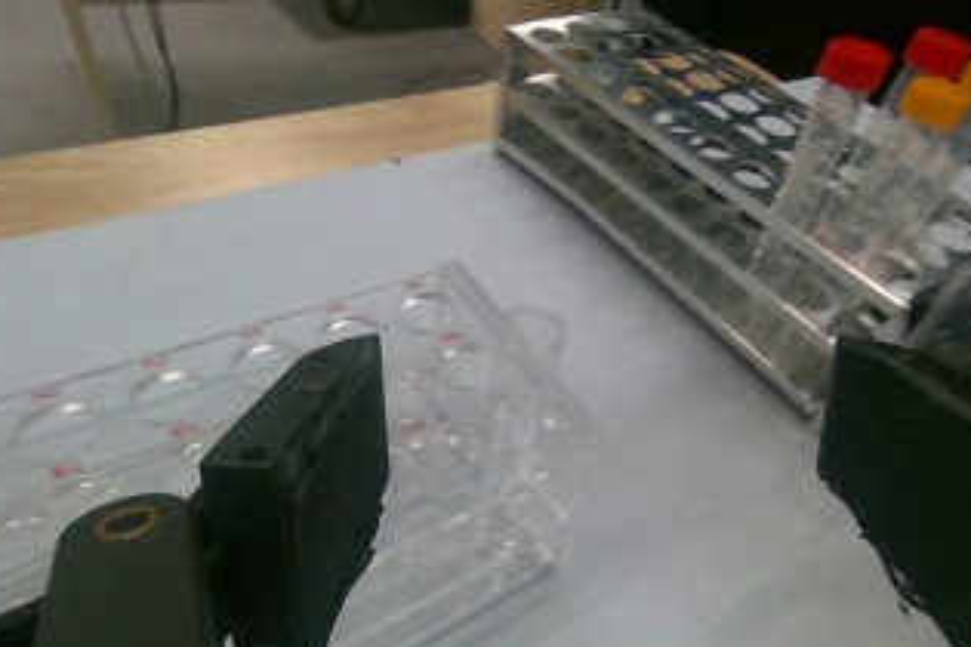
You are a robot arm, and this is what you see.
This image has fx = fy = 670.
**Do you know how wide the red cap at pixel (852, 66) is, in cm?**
2.1 cm

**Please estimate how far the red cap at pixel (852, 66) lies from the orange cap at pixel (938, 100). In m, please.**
0.035 m

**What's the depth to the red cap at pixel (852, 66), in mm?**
225 mm

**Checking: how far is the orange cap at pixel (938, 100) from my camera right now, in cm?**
23.1 cm

